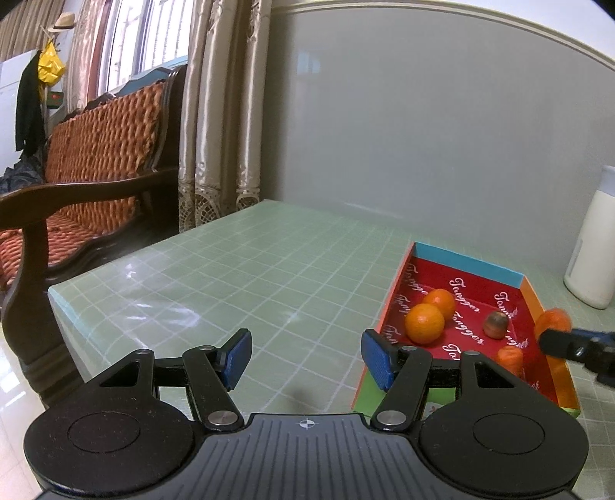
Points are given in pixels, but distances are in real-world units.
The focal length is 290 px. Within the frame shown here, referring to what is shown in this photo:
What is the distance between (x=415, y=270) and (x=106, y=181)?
65.3cm

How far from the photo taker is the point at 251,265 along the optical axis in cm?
37.8

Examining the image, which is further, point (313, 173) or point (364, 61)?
point (313, 173)

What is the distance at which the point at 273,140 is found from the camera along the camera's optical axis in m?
0.70

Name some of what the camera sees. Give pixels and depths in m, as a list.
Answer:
- orange cushion (88, 165): 0.872 m
- green grid table (231, 277): 0.341 m
- box (469, 262): 0.332 m
- brown fruit (496, 325): 0.264 m

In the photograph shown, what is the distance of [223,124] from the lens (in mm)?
616

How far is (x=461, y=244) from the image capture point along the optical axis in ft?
1.86

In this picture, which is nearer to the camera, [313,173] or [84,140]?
[313,173]

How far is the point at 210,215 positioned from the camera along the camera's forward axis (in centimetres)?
67.2

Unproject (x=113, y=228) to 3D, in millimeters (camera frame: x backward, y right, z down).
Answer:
(-774, -633, -124)

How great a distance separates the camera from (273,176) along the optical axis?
0.73 m

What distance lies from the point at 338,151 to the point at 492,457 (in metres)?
0.67

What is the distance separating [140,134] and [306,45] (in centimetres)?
53.4

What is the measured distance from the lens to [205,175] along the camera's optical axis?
0.63m

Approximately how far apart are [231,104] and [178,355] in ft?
2.04

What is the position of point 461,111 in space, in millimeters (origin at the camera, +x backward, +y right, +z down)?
(-470, 316, -320)

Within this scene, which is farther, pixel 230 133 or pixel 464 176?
pixel 230 133

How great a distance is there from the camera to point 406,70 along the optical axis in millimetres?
487
